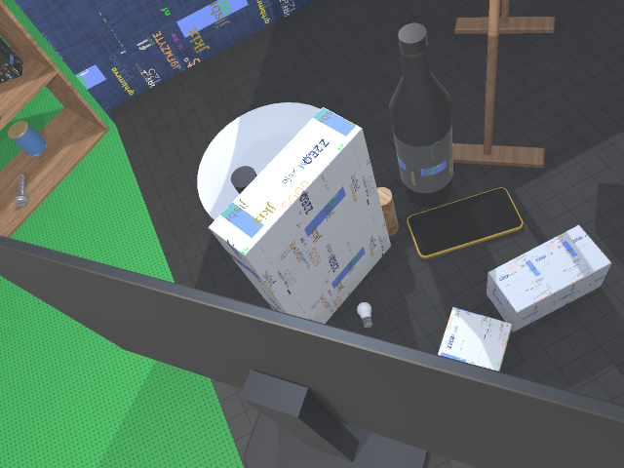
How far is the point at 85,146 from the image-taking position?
196.1 cm

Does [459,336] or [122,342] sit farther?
[459,336]

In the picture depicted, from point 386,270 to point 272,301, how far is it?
0.625ft

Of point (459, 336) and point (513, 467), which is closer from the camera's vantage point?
point (513, 467)

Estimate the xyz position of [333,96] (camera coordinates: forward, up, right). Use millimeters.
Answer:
(1004, 240, 38)

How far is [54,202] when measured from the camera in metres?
1.886

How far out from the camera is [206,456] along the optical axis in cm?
137.7

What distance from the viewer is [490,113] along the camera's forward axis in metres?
0.780

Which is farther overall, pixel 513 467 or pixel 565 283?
pixel 565 283

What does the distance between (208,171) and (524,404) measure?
0.749 meters

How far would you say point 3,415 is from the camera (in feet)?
5.100

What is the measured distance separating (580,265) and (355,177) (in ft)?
0.959

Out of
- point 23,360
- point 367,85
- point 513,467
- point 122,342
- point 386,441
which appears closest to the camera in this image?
point 513,467

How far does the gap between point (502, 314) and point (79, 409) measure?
1201mm

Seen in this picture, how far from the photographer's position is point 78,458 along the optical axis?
1448 mm

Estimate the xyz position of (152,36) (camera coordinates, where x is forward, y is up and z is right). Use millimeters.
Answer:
(1041, 356, -287)

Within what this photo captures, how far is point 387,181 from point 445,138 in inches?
6.88

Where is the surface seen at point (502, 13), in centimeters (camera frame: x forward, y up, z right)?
(95.7, 36.6, 31.6)

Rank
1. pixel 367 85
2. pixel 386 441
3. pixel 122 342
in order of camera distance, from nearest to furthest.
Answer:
1. pixel 122 342
2. pixel 386 441
3. pixel 367 85

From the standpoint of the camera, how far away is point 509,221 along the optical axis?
80.7 cm

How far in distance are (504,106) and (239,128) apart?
43.7 centimetres

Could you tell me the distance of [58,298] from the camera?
53.3 centimetres

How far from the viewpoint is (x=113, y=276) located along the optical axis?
37.2cm
